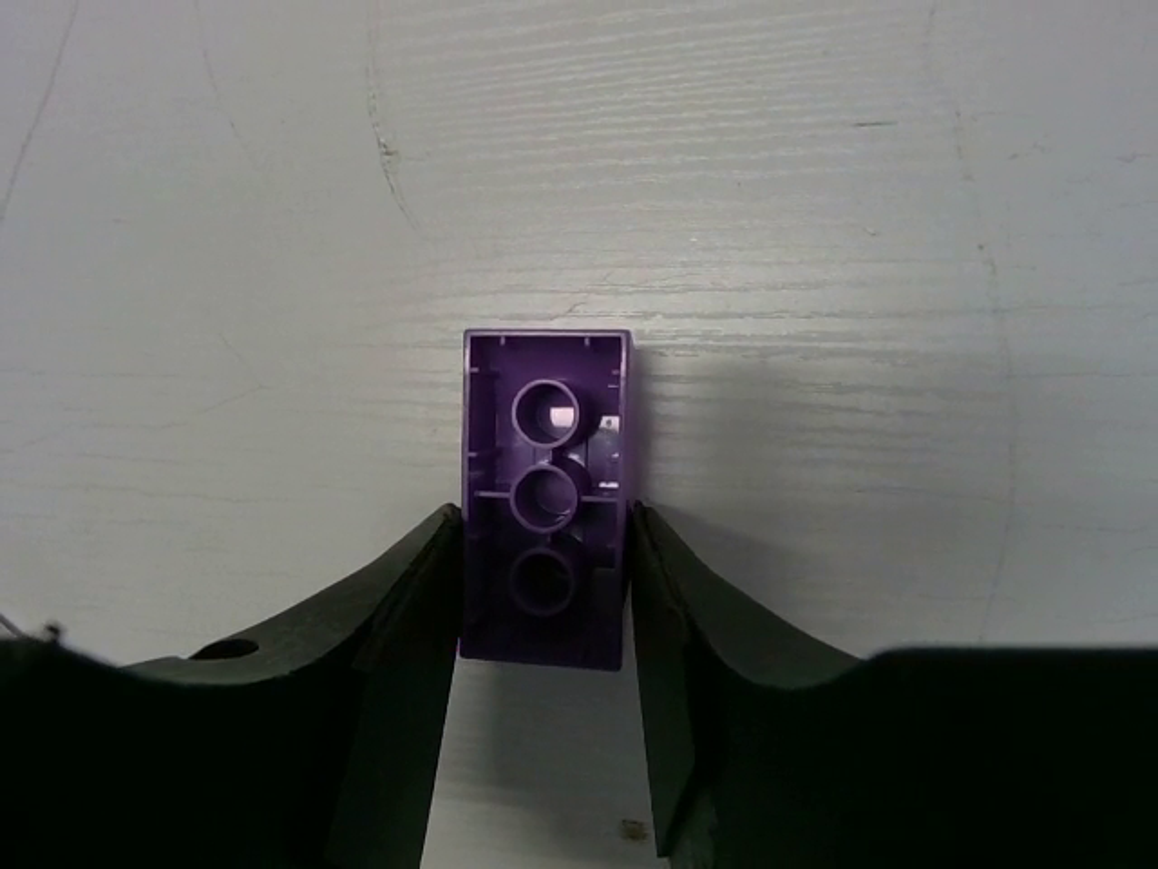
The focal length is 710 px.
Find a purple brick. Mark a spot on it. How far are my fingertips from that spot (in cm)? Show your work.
Where the fingertips would meet: at (549, 524), depth ≈ 14.9 cm
Purple brick: at (545, 415), depth ≈ 13.5 cm
Forward = object depth − fingertip depth = 13.5 − 14.9 = -1.4 cm
Right of the fingertips ≈ 0.0 cm
Down from the fingertips ≈ -2.2 cm
Distance = √(forward² + right² + down²) = √((-1.4)² + 0.0² + (-2.2)²) = 2.6 cm
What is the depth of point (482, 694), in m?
0.161
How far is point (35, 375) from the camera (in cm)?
18.0
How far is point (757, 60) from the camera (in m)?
0.145
